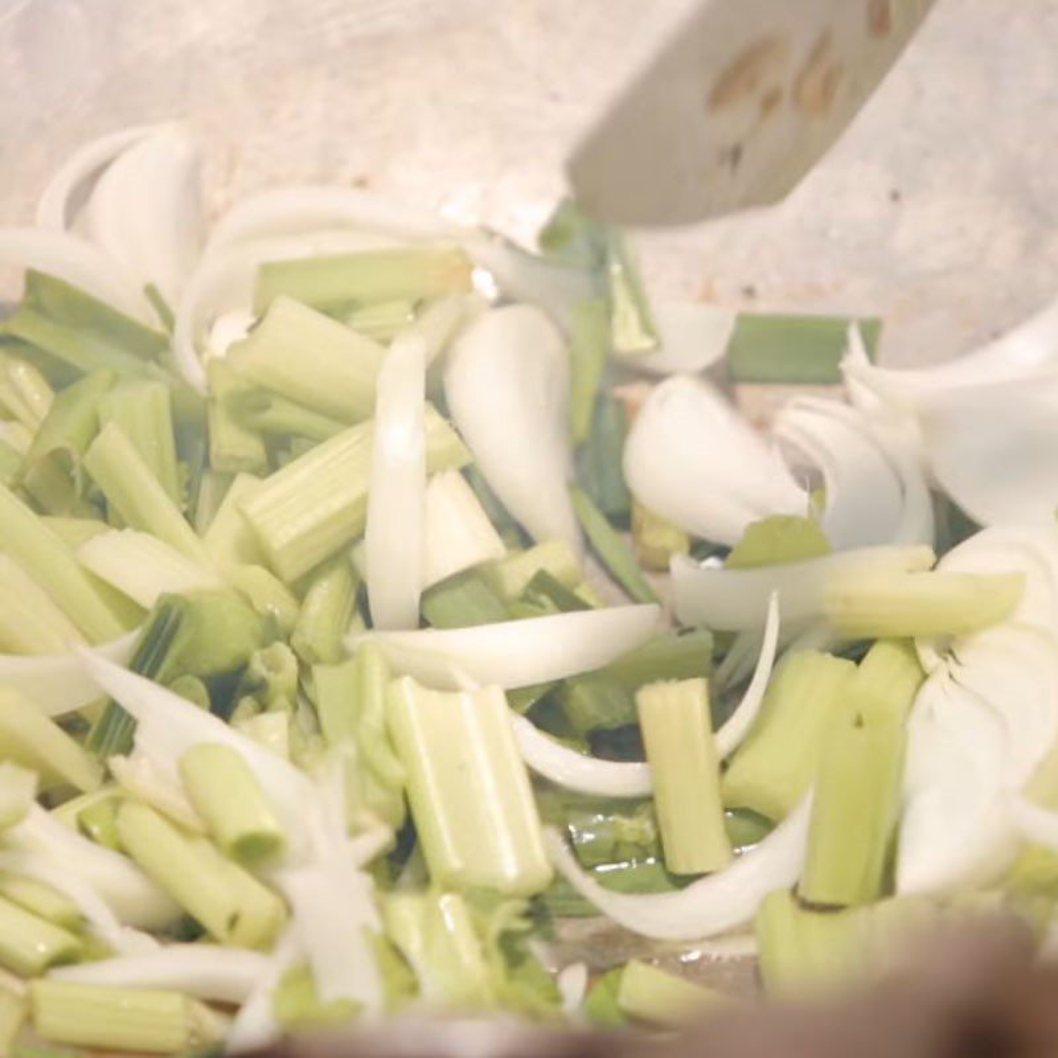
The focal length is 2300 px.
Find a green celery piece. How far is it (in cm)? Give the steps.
Position in the image: (861, 780)
Edge pixels: (832, 905), (893, 643)
Size in the image = √((893 − 832)² + (905 − 643)²) = 269 px
Real size ≈ 4.1 cm
Distance from the camera = focal length × real size ÷ size in the image = 2300 × 4.1 ÷ 269 = 35.1 cm
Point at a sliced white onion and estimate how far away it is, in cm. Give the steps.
Position in the image: (517, 648)
Edge pixels: (351, 644), (656, 628)
Size in the image = √((656 − 351)² + (644 − 628)²) = 305 px
Real size ≈ 5.0 cm
Distance from the camera = focal length × real size ÷ size in the image = 2300 × 5.0 ÷ 305 = 37.7 cm
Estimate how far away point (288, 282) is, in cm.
42.7
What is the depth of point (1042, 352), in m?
0.421
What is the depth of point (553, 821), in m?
0.372
